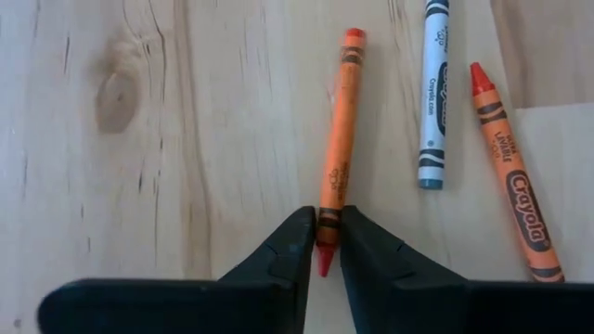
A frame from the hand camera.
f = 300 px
### i need the depth for the spot at x=544, y=311
Give it in centimeters.
4 centimetres

### How far off is the spot at x=304, y=113 from whoever took this picture (centimeters)?
10 centimetres

### Compute the depth of the spot at x=225, y=75 in camera coordinates. Give it in centimeters.
11 centimetres

### 24 centimetres — is the spot at x=508, y=137 closer than that to the camera? (yes/no)
Yes

### What is the depth value of the spot at x=497, y=175 (centimeters)?
10 centimetres

